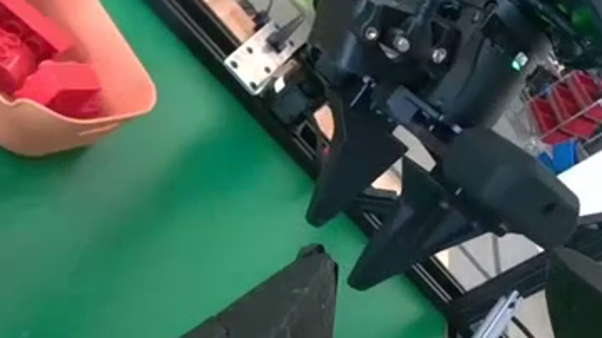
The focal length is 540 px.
The camera sees the surface at (199, 226) at a depth of 49.6 cm.
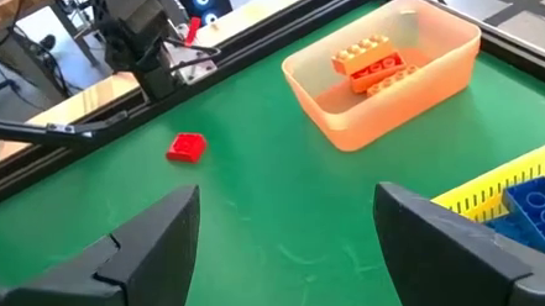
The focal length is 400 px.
The camera sees the surface at (525, 73) at a depth of 44.7 cm.
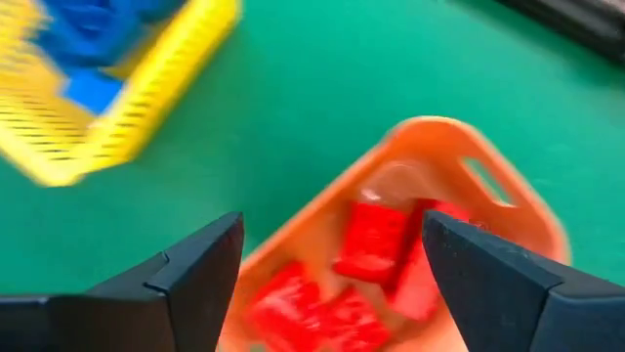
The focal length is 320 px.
The camera sees the surface at (488, 56) at a depth of 21.6 cm.
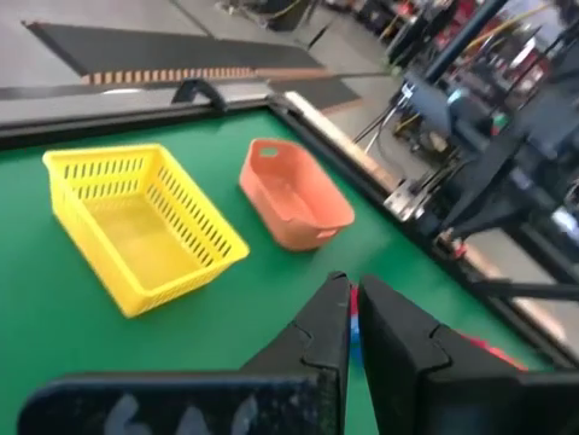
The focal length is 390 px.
The camera sees the surface at (156, 34) at a depth of 281.2 cm.
